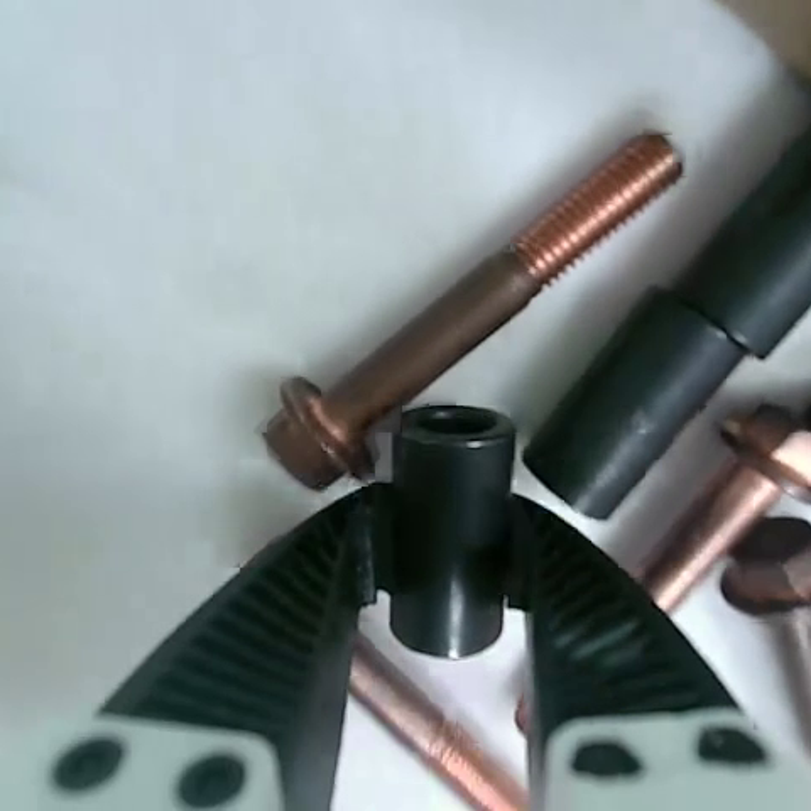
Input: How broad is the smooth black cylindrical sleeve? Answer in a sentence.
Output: The physical width of the smooth black cylindrical sleeve comes out to 0.018 meters.
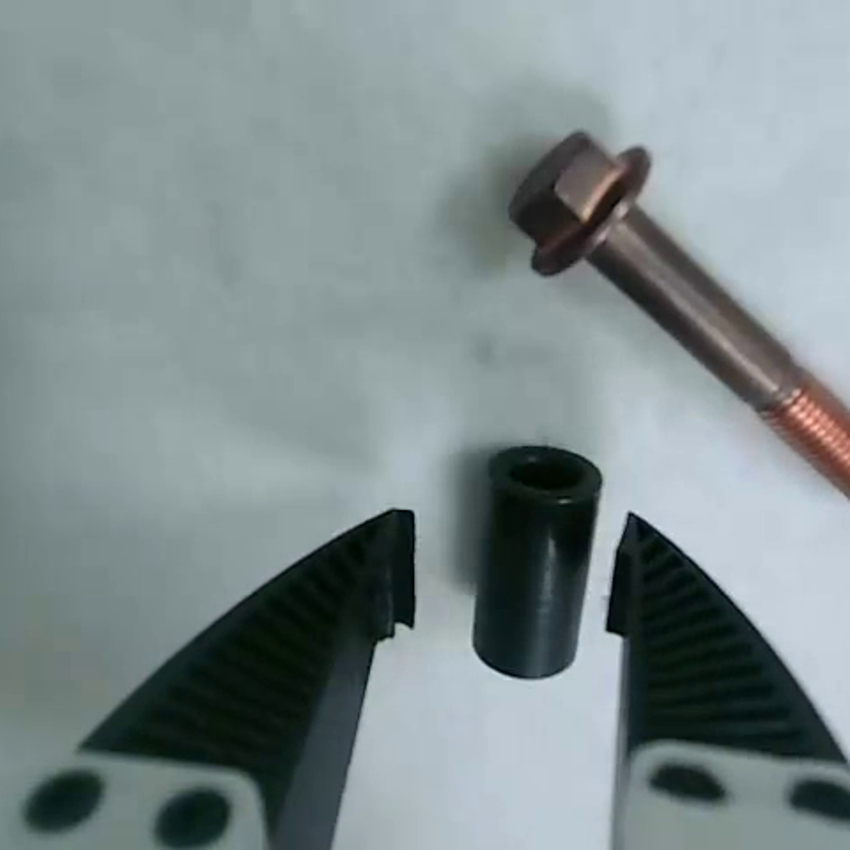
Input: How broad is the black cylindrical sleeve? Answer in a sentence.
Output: The physical width of the black cylindrical sleeve comes out to 0.017 meters.
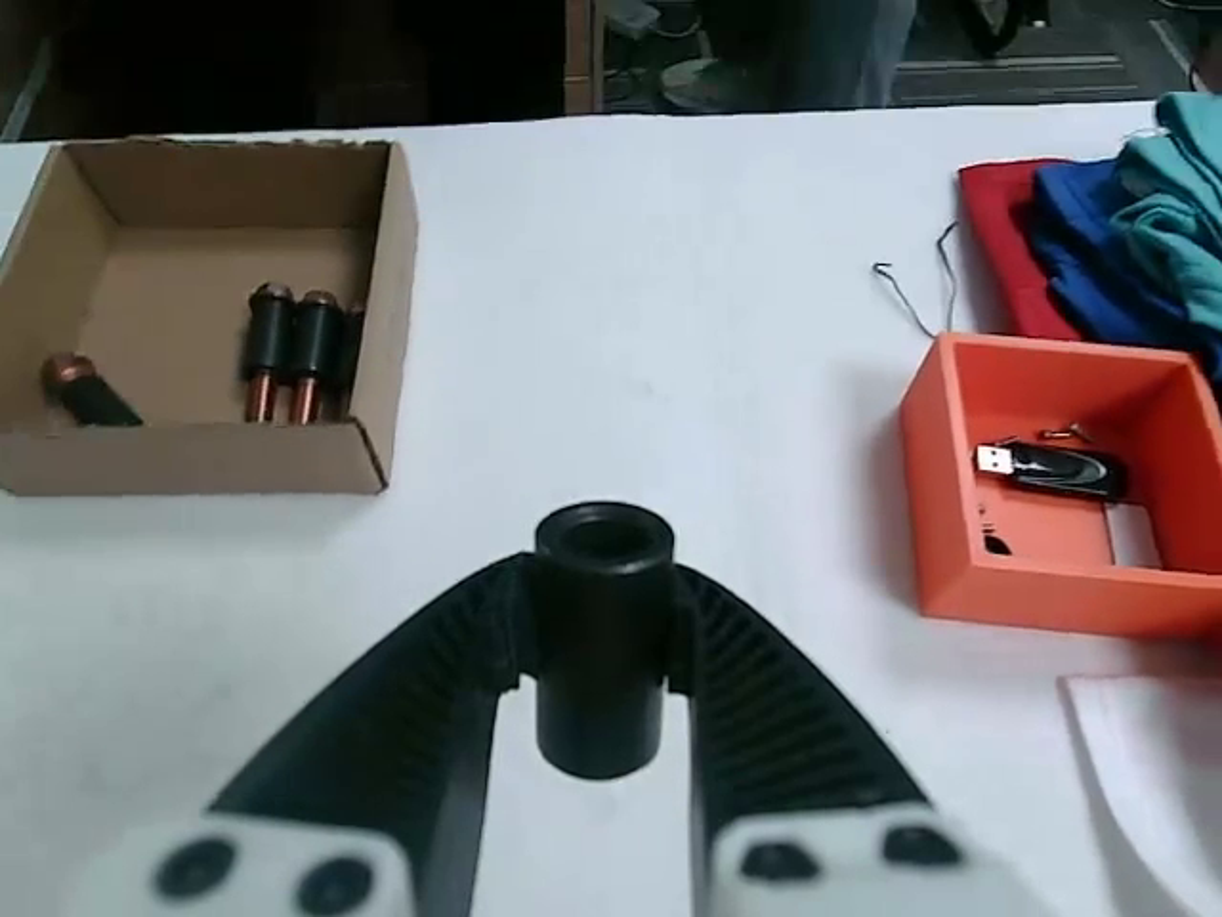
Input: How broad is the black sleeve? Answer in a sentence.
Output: The physical width of the black sleeve comes out to 0.020 meters.
